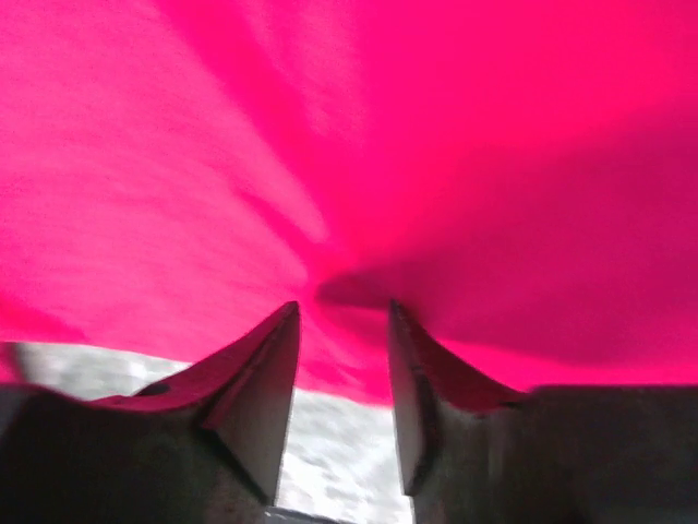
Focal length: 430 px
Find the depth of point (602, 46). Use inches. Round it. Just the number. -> 4
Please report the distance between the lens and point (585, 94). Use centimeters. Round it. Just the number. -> 10
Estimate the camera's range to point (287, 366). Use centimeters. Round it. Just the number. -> 12
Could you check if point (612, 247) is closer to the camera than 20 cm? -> Yep
